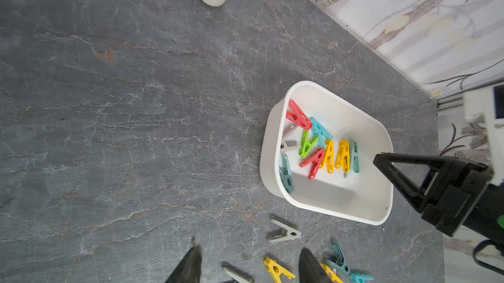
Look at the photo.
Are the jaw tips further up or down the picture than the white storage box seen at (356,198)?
Down

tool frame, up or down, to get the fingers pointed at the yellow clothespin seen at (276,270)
Down

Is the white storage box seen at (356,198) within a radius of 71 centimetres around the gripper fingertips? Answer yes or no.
Yes

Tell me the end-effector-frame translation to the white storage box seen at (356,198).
Right by 20.5 centimetres, down by 14.9 centimetres, forward by 21.4 centimetres

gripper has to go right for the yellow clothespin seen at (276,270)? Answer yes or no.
Yes

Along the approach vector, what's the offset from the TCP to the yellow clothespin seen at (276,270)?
10.3 centimetres

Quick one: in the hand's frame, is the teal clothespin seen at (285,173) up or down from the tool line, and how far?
Down by 7.6 centimetres

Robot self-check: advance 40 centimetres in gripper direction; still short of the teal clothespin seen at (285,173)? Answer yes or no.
No

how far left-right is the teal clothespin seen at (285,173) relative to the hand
Right by 6.0 centimetres

